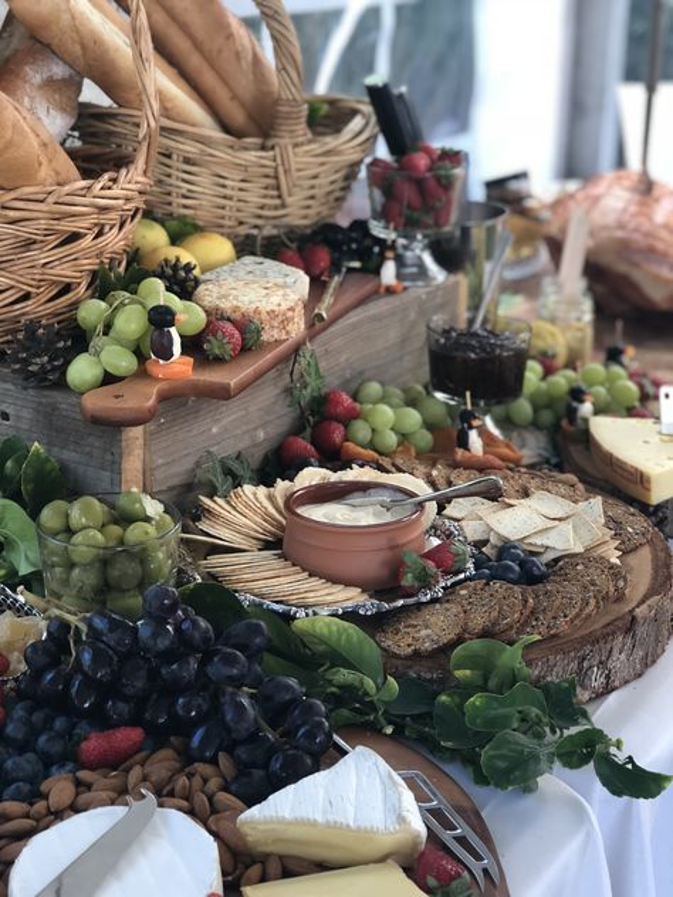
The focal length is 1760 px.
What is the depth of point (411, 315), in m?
1.936
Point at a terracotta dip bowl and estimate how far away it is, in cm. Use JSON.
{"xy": [349, 541], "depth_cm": 140.1}
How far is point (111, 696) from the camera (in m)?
1.198
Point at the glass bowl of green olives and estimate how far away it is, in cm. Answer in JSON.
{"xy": [107, 549], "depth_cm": 131.1}
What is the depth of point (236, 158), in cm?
176.4
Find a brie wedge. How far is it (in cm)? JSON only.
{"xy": [340, 816], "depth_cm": 108.9}
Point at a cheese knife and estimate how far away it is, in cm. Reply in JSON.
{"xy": [102, 852], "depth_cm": 105.6}
